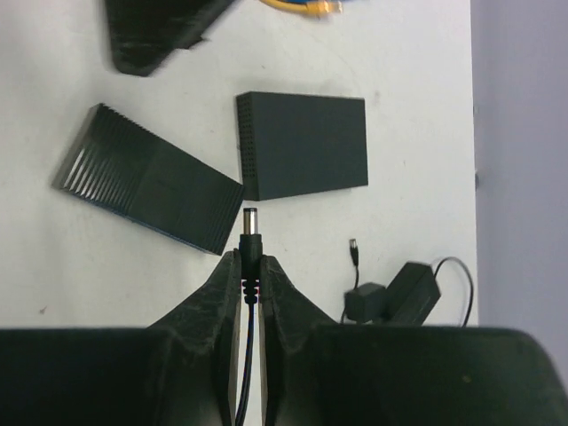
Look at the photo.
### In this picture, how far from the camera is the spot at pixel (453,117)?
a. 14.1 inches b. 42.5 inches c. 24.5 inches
c

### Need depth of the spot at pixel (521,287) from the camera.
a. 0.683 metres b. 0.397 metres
a

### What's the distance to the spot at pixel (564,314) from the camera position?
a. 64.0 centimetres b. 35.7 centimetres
a

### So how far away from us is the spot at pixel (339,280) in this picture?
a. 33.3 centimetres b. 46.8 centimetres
b

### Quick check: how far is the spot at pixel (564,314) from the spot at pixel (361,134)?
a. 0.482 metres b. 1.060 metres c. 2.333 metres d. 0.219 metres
a

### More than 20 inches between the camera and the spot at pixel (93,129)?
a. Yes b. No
b

